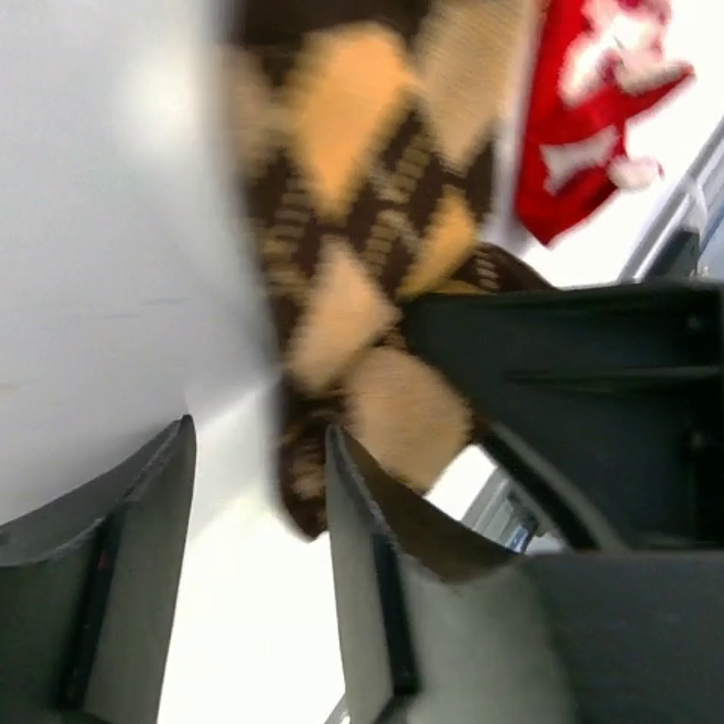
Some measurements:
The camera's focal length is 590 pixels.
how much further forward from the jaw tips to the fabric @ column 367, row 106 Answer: About 4.4 cm
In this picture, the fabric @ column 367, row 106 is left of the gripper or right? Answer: Right
